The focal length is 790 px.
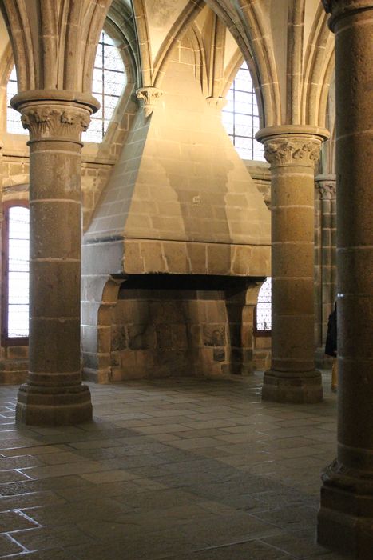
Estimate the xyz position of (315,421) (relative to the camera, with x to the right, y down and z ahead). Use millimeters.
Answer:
(1317, 1435, 7992)

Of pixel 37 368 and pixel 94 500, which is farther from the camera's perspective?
pixel 37 368

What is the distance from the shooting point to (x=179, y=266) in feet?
35.8

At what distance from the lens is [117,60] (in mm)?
12445

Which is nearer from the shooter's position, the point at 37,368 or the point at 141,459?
the point at 141,459

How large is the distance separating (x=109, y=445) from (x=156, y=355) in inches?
209

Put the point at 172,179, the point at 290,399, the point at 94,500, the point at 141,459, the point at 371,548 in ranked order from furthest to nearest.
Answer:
the point at 172,179
the point at 290,399
the point at 141,459
the point at 94,500
the point at 371,548

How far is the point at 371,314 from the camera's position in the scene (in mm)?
4031

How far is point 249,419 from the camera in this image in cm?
809

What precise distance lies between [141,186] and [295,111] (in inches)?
103

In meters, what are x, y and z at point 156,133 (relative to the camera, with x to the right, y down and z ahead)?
(-0.43, -2.14, 11.49)

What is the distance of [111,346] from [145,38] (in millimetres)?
4540

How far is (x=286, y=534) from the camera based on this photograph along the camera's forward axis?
4223 millimetres

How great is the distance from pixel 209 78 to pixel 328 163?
296 cm

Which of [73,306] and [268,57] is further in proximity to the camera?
[268,57]

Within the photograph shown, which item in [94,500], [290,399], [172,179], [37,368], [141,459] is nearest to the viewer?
[94,500]

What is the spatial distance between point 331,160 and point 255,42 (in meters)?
5.15

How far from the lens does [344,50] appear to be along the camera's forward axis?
4168 millimetres

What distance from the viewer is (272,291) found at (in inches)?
370

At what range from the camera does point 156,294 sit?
1198 cm

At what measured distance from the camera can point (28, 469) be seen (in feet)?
18.8

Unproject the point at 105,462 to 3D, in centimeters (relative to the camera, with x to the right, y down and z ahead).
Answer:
(-61, 138, 593)

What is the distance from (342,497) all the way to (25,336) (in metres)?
8.10
